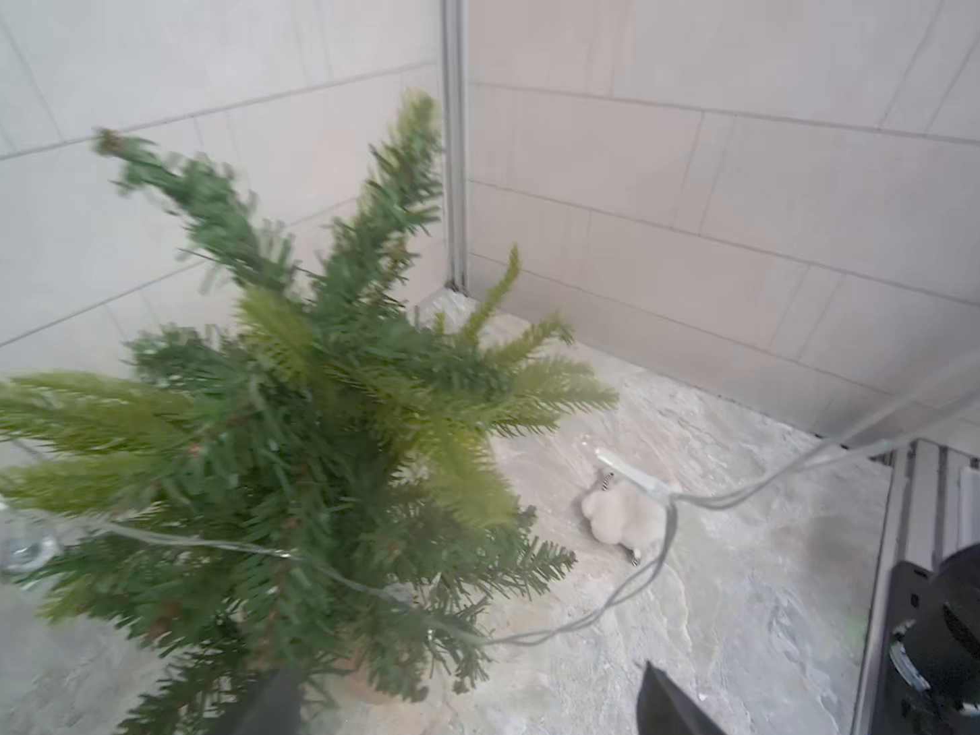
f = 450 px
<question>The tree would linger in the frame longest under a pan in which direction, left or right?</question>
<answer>left</answer>
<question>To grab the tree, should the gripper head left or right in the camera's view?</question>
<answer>left</answer>
